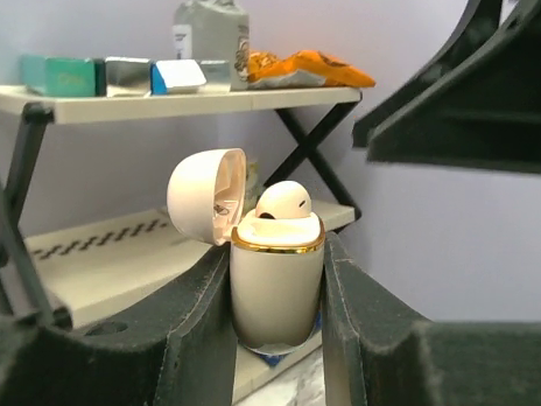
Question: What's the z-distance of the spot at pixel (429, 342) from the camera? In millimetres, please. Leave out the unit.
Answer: 33

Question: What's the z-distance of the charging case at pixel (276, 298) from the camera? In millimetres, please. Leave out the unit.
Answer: 93

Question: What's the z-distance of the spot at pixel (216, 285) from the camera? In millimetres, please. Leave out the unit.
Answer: 97

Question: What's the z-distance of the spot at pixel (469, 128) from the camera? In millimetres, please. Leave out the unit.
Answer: 203

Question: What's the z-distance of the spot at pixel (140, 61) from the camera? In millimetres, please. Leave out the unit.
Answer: 497

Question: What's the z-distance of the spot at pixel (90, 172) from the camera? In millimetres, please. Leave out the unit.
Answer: 714

